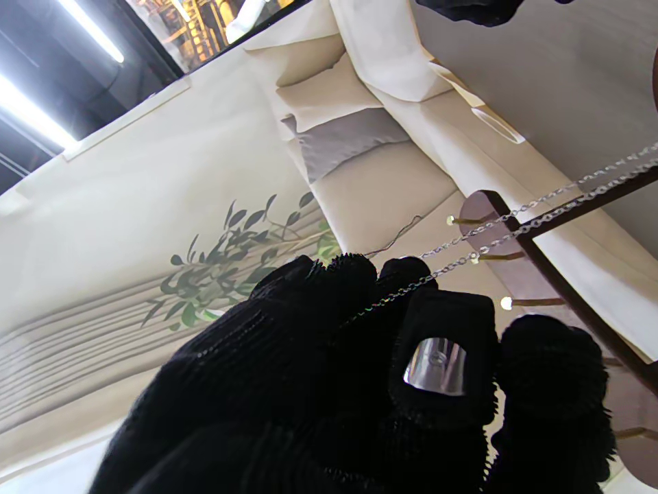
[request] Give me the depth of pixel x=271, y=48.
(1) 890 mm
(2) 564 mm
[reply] (1) 890 mm
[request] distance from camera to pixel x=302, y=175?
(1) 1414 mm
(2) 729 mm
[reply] (2) 729 mm
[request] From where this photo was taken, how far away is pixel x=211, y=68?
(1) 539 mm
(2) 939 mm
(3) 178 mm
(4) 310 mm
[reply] (2) 939 mm
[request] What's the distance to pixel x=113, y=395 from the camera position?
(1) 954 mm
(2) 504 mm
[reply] (2) 504 mm
